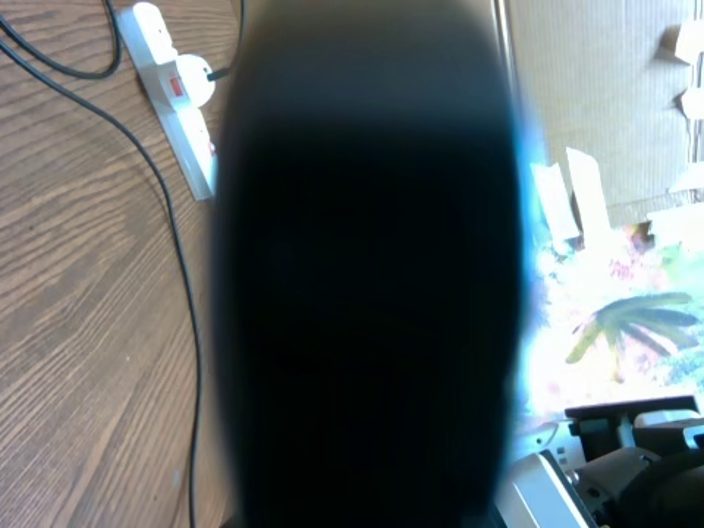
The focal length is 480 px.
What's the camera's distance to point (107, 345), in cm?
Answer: Approximately 36.5 cm.
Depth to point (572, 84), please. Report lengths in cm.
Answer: Its depth is about 83.9 cm.
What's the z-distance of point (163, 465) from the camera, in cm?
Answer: It's 40.1 cm away.
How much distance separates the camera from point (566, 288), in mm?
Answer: Around 1047 mm.
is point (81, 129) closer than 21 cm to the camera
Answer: No.
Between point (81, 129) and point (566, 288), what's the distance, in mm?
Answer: My estimate is 972 mm.
